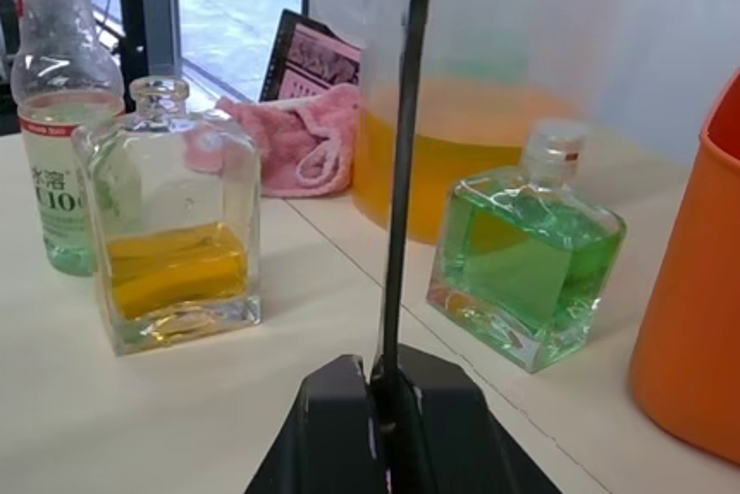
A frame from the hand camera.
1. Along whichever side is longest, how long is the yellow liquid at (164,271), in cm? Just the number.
7.5
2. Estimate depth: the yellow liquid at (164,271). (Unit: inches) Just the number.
14.7
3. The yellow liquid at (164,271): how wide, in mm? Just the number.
42
